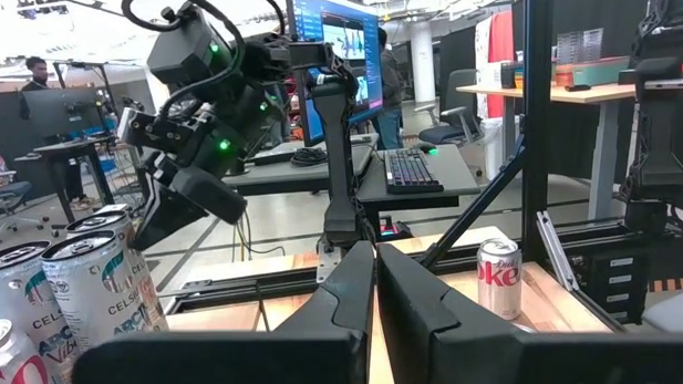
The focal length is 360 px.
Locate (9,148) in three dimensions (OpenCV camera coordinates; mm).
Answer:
(-3538, -460, 3784)

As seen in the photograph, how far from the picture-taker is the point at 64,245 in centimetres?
29.8

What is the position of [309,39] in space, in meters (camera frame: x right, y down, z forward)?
(-0.085, -0.402, 0.944)

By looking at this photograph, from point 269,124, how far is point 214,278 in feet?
1.748

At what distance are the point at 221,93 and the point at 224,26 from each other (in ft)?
0.213

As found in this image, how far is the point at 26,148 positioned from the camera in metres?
3.713

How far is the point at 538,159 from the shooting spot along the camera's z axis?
26.07 inches

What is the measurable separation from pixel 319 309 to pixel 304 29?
0.978 meters

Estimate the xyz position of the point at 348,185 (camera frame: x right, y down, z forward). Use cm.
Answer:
(1.2, -1.2, 67.8)

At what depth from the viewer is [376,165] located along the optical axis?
1.316m

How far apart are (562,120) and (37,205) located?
5633 millimetres

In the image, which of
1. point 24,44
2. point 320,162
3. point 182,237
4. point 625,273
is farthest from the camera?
point 24,44

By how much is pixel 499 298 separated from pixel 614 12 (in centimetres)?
302.8

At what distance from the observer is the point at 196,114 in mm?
362

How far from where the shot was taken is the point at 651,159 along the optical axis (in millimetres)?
689

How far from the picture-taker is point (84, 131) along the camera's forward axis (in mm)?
3603

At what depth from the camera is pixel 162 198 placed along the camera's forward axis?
13.69 inches

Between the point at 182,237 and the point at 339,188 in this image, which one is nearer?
the point at 339,188

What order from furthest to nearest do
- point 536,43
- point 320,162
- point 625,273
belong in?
point 320,162, point 625,273, point 536,43

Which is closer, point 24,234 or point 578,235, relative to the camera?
point 578,235

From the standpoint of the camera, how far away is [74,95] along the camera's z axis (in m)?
3.496

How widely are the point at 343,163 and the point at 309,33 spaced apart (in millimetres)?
472

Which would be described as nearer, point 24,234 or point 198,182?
point 198,182
